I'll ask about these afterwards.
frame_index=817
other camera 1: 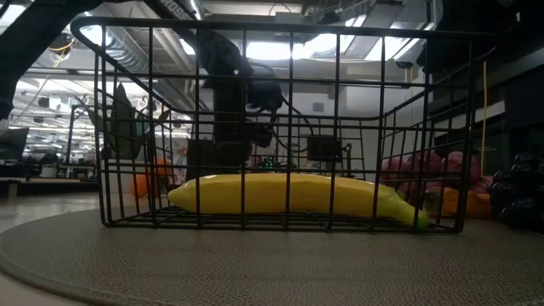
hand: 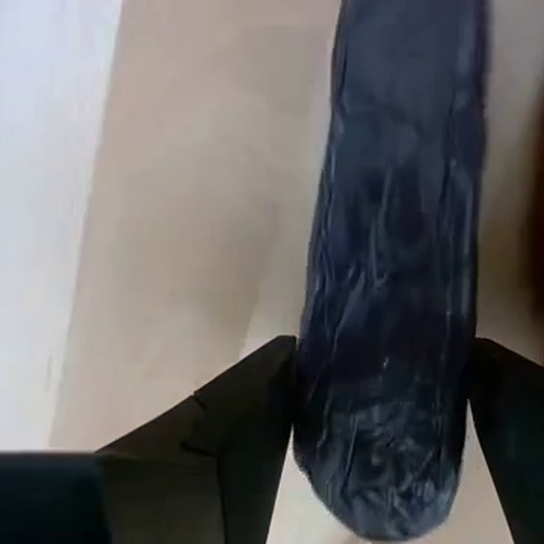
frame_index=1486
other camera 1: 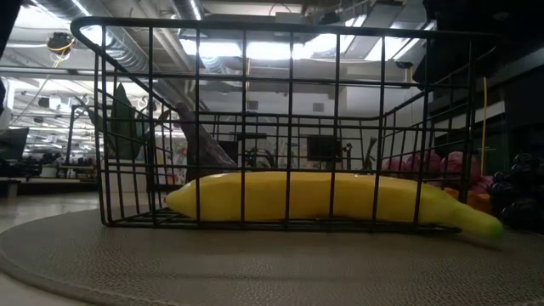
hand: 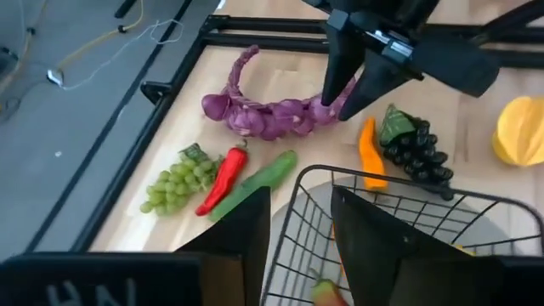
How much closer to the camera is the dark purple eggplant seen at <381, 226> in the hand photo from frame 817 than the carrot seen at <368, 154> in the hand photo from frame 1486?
316 mm
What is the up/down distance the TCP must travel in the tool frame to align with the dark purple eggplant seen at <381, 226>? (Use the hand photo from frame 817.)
up by 33 mm
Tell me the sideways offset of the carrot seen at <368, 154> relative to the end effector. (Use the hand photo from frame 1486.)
right by 127 mm
